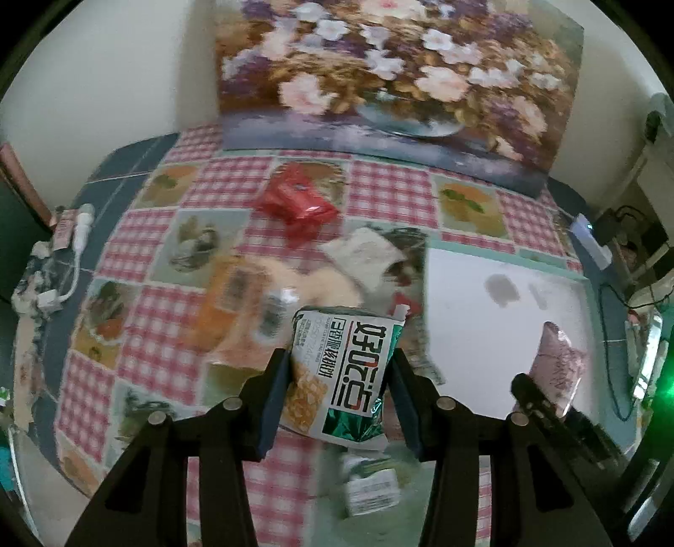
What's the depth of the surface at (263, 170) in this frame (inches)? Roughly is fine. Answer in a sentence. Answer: It's about 14 in away.
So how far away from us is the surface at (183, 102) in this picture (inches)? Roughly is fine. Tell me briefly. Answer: About 15 in.
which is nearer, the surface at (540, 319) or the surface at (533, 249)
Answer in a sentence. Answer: Pretty sure it's the surface at (540, 319).
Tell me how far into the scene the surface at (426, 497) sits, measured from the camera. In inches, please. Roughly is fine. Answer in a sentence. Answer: I'd say 7 in.
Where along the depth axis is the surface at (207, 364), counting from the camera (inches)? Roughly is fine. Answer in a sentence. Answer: It's about 9 in away.
